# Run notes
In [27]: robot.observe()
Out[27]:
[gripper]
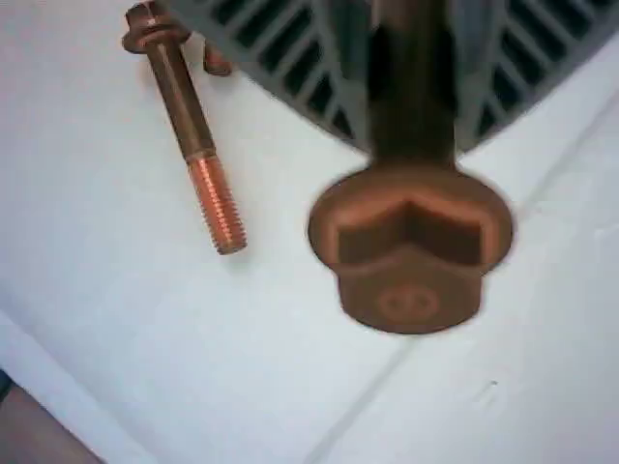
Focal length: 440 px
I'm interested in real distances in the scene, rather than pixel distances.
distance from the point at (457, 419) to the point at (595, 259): 14 cm
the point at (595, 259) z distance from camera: 29 cm
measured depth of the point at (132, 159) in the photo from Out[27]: 26 cm
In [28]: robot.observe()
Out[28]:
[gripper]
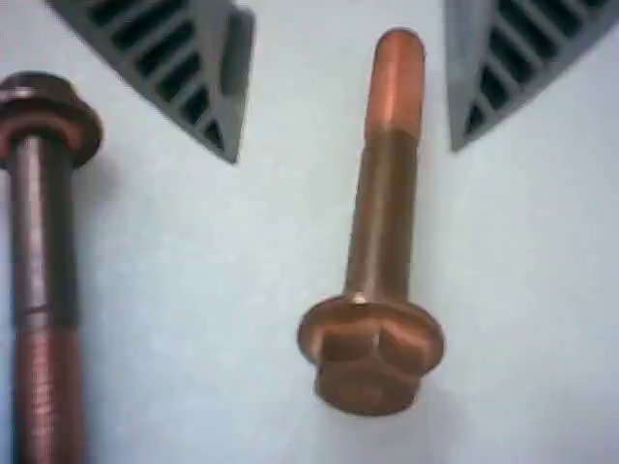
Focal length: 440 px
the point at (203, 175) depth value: 17 cm
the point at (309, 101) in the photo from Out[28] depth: 15 cm
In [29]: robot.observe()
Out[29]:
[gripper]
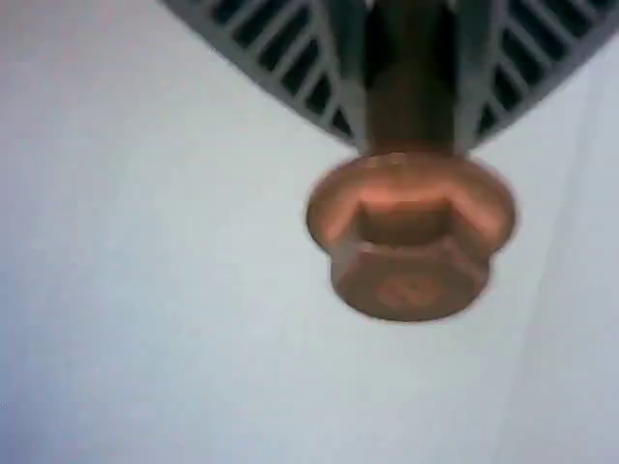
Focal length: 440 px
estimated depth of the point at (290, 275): 29 cm
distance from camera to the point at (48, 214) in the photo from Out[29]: 35 cm
